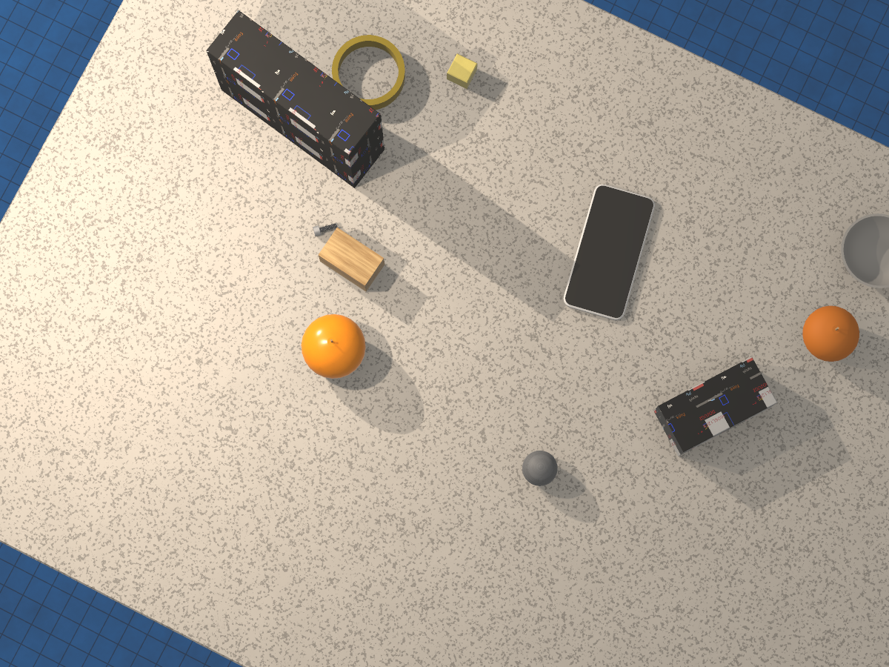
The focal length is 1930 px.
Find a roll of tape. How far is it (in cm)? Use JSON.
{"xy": [379, 44], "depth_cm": 242.3}
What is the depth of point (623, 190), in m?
2.402
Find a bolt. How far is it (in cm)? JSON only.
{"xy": [323, 229], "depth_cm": 239.2}
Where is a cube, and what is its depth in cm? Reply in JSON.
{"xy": [461, 71], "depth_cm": 240.5}
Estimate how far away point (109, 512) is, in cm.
234.3
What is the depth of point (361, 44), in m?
2.425
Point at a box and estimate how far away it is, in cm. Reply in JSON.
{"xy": [297, 98], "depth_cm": 225.7}
